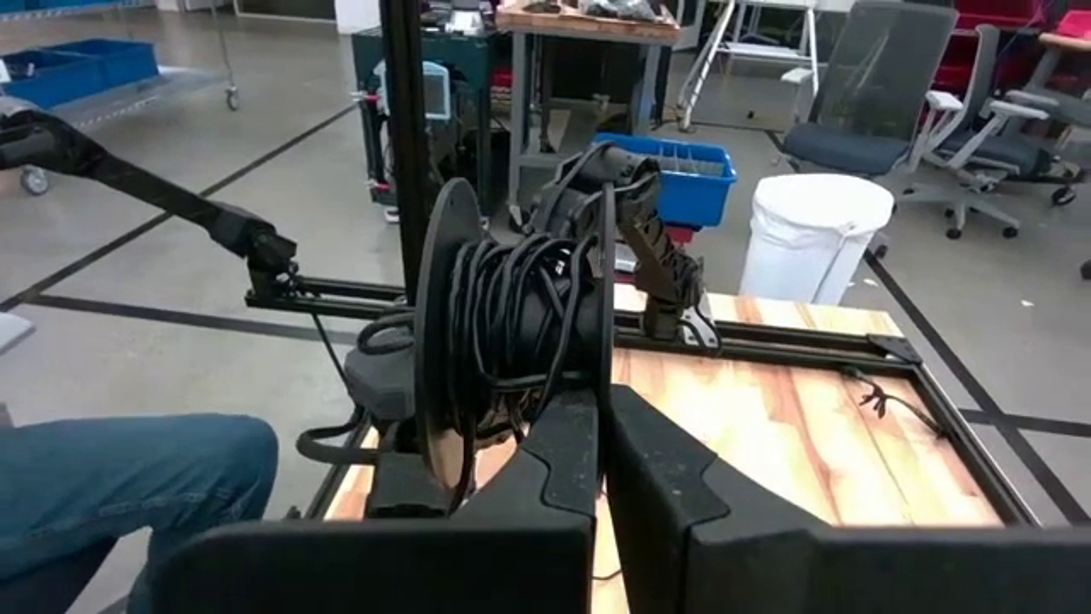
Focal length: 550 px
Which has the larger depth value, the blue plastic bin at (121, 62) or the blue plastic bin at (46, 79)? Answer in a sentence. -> I think the blue plastic bin at (121, 62).
